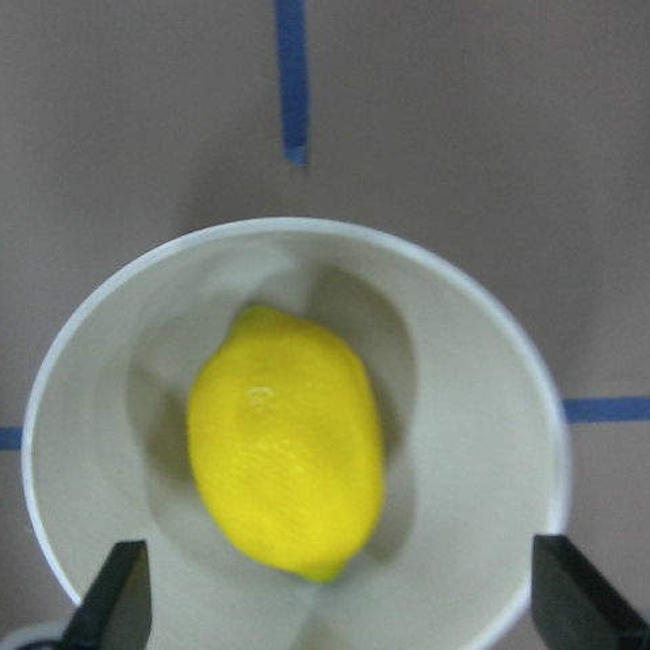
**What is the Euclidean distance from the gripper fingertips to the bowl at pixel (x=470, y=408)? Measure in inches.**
3.0 in

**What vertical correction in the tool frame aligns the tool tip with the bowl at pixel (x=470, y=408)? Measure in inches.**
up 0.9 in

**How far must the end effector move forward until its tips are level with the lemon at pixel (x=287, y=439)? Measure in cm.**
2.5 cm

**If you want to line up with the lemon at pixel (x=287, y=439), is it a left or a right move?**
left

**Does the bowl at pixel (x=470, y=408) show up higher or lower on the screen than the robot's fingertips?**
higher

